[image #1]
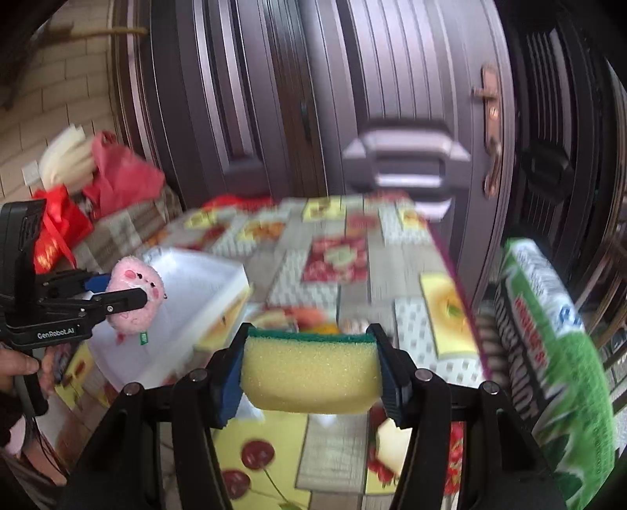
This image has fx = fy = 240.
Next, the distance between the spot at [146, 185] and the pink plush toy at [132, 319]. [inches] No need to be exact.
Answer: 30 in
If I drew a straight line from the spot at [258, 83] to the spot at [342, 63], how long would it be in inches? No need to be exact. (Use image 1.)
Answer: 13 in
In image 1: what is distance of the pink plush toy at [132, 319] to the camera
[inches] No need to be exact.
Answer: 7 in
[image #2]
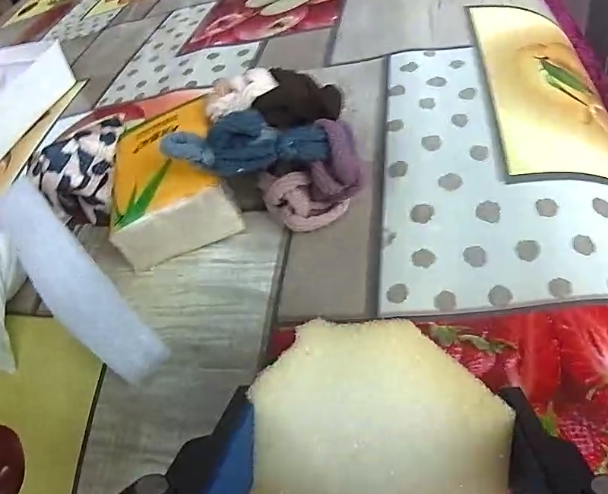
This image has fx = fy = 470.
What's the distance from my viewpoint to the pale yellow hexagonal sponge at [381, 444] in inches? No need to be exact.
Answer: 4 in
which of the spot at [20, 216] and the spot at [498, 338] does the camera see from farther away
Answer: The spot at [20, 216]
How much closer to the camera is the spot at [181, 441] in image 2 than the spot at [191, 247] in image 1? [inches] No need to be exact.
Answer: 18 in
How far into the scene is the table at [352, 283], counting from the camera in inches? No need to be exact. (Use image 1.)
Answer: 16 in
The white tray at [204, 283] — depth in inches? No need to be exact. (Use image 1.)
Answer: 18 in
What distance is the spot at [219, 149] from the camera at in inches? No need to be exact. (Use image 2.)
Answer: 6 in
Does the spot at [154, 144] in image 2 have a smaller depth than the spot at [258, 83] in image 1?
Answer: Yes
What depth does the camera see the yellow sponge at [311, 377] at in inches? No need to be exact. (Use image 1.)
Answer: 4 in
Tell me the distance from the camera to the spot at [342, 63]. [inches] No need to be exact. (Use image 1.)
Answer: 25 in
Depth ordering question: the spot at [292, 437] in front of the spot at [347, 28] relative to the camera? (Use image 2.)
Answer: Yes
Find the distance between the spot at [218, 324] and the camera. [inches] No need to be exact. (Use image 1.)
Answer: 14 in
